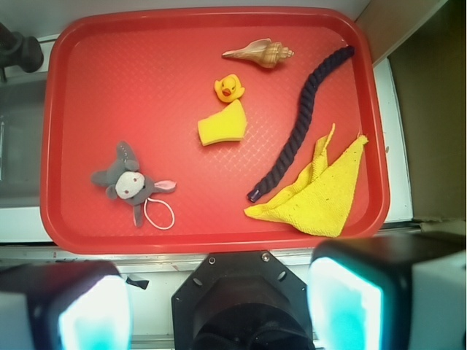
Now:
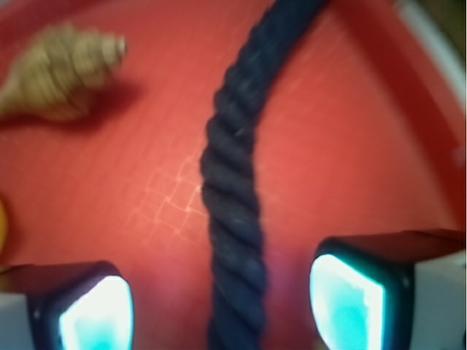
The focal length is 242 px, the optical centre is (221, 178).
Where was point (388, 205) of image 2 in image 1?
[345, 119]
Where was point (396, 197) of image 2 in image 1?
[348, 118]
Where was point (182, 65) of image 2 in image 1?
[300, 62]
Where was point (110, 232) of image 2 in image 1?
[271, 102]
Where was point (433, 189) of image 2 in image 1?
[360, 120]
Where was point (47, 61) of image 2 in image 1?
[274, 51]
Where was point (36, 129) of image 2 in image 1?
[252, 66]
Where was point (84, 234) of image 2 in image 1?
[263, 100]
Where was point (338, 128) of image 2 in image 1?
[339, 95]
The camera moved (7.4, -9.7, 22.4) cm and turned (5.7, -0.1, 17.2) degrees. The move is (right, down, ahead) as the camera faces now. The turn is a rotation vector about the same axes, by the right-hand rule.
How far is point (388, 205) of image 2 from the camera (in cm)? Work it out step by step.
In image 1: (345, 119)
Lens distortion: too large to triangulate
Depth ≈ 8.1 cm
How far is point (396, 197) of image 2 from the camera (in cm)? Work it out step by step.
In image 1: (348, 118)
Lens distortion: too large to triangulate
Depth ≈ 8.2 cm
